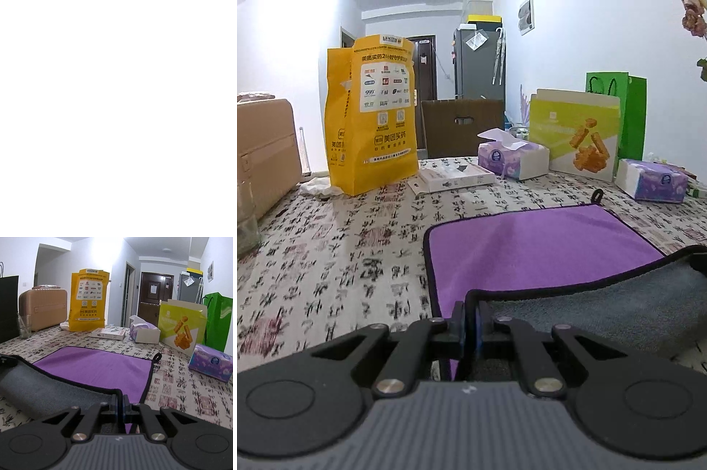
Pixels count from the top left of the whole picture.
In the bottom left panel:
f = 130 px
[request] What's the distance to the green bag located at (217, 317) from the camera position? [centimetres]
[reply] about 39.0 centimetres
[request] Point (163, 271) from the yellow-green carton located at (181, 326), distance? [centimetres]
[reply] about 474.8 centimetres
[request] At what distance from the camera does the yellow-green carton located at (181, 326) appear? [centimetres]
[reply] about 45.2 centimetres
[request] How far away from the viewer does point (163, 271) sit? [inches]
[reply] about 155.3 inches
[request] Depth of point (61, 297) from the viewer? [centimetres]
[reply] about 73.8 centimetres
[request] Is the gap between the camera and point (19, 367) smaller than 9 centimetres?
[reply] nope
